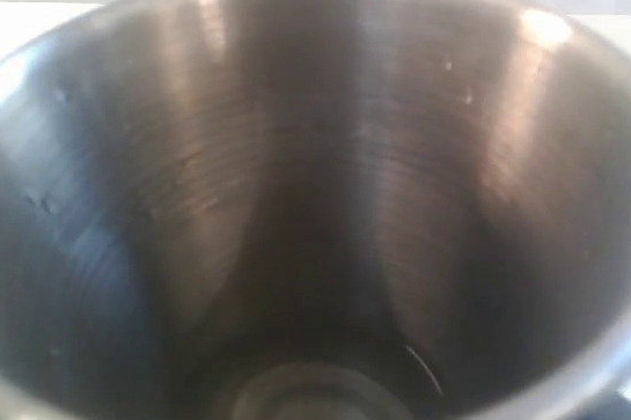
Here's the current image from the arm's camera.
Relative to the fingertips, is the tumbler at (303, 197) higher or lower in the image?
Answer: Higher
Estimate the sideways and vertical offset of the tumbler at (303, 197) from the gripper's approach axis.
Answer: Left 1 millimetre, then up 30 millimetres
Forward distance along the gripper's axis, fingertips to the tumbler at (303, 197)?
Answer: 29 millimetres
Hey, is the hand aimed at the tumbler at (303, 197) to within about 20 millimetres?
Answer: No
